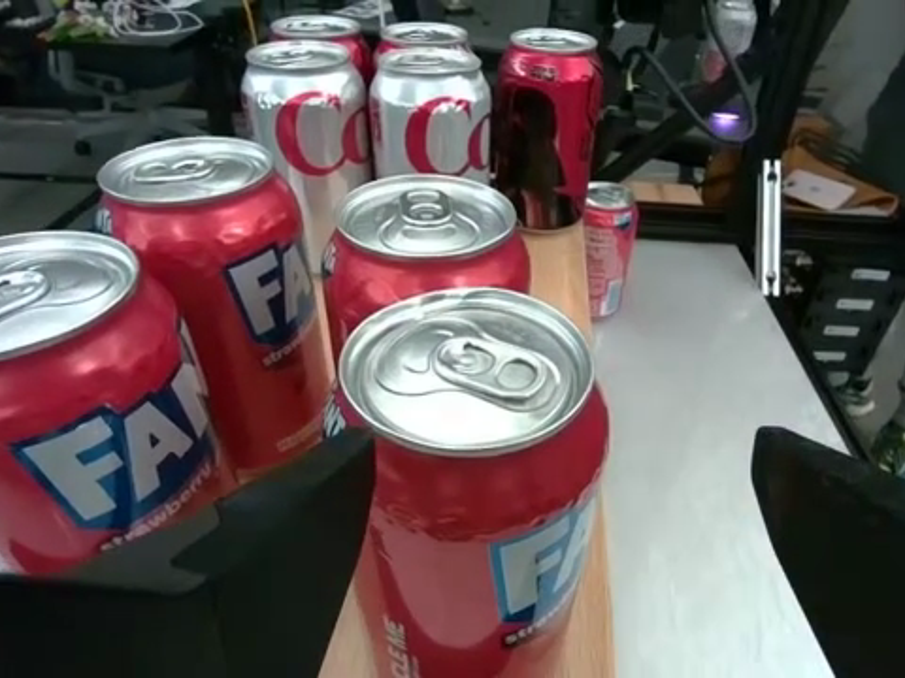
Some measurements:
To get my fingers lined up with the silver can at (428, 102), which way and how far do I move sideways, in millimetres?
left: 48 mm

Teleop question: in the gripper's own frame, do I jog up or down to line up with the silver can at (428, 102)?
up

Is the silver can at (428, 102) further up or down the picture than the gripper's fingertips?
up

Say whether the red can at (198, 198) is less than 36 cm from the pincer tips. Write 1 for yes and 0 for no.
1

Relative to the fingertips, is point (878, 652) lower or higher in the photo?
lower

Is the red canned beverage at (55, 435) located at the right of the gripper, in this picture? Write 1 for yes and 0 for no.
0

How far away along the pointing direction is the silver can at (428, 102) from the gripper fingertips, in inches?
9.2 in

